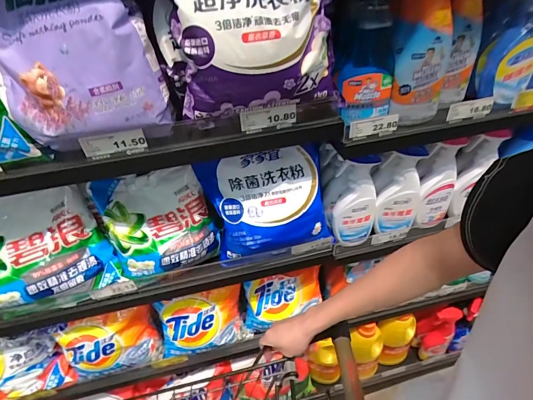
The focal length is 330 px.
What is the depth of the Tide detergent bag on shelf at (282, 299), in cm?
90.8
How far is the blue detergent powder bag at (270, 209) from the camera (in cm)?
67.5
